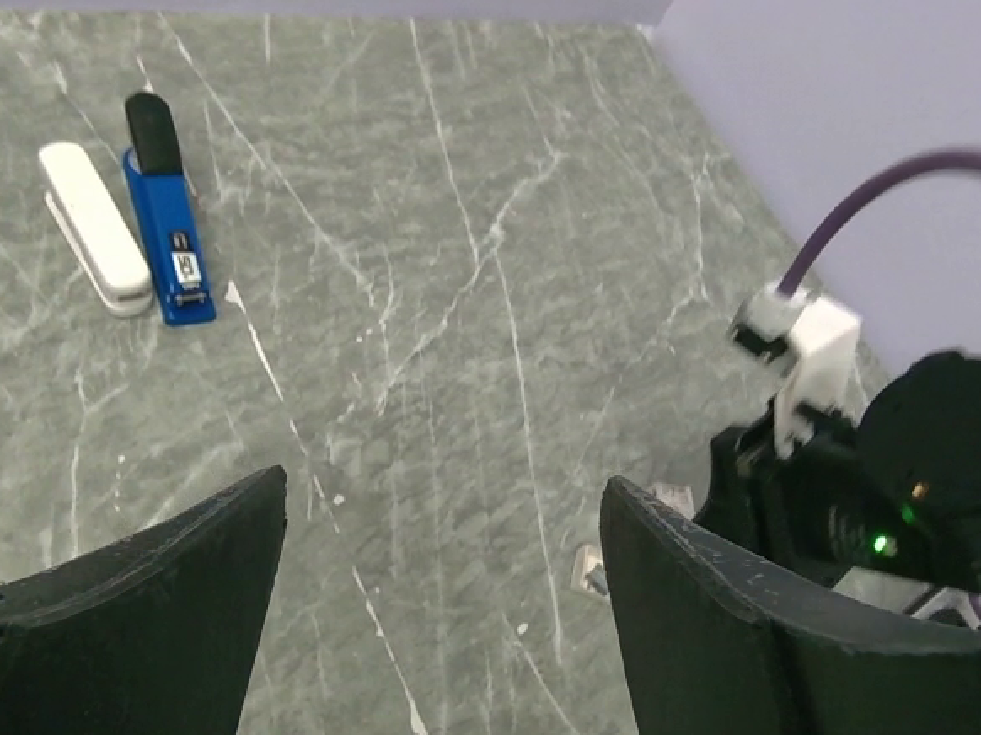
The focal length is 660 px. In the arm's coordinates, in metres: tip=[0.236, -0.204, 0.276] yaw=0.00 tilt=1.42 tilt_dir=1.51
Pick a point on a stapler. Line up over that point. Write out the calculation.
Stapler: at (164, 236)
Where the gripper would land: (282, 666)
Error right in the picture ≈ -0.115 m
Error up in the picture ≈ 0.240 m
Picture right, in the arm's axes = (cos(yaw), sin(yaw)) = (cos(0.00), sin(0.00)) = (1.000, 0.000)
Picture up, in the arm's axes = (-sin(yaw), cos(yaw)) = (0.000, 1.000)
Move = error right · picture right + error up · picture up = -0.115 · (1.000, 0.000) + 0.240 · (0.000, 1.000) = (-0.115, 0.240) m
Target = tip + move = (0.236, -0.204) + (-0.115, 0.240) = (0.121, 0.036) m
Distance to move = √((-0.115)² + 0.240²) = 0.266 m
Lined up before moving (within 0.02 m)? 0.266 ≥ 0.02, so no
